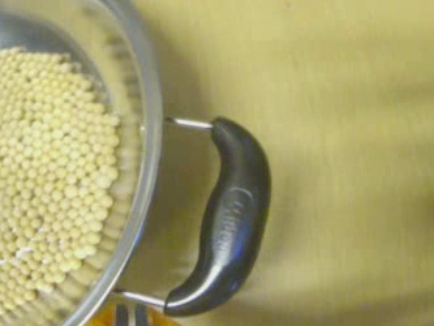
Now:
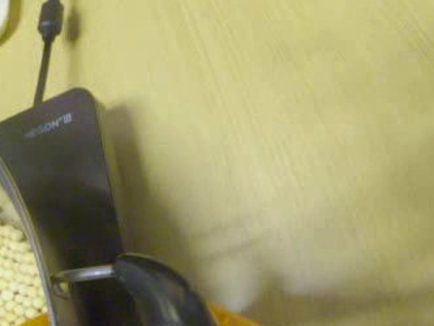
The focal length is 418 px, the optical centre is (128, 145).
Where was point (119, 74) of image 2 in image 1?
out of view
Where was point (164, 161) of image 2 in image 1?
out of view
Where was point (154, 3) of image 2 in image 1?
out of view
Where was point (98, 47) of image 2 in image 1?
out of view
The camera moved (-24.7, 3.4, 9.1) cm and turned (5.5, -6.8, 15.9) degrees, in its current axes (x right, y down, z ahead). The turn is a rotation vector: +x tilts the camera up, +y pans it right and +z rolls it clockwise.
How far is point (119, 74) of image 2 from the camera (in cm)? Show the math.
Same point in image 1: out of view, so can't triangulate
Depth by eye ~ 30.4 cm
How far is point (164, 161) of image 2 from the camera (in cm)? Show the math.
Same point in image 1: out of view, so can't triangulate
Depth by eye ~ 26.3 cm
